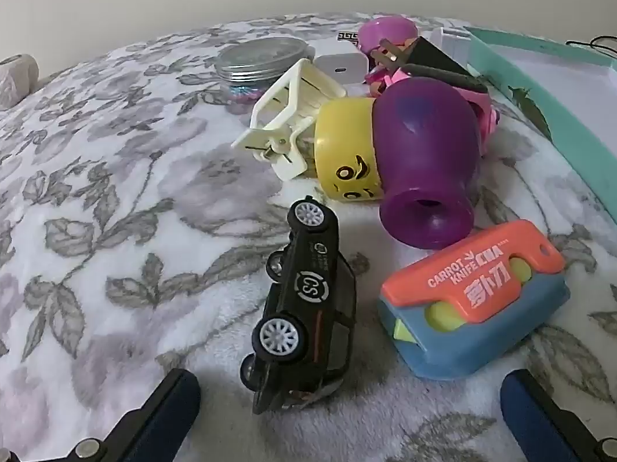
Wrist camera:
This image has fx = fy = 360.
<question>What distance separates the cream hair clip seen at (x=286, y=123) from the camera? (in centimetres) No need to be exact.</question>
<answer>Close to 15 cm.</answer>
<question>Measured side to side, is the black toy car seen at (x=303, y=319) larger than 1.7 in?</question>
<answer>No</answer>
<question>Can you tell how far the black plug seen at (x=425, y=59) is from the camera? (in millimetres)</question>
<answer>It's roughly 163 mm from the lens.</answer>
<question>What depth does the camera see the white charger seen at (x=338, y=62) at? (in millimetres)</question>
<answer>Roughly 226 mm from the viewpoint.</answer>
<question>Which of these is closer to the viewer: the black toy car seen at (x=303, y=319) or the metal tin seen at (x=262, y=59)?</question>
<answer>That's the black toy car.</answer>
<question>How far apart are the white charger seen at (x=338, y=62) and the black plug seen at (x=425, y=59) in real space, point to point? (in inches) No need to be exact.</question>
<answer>roughly 3 in</answer>
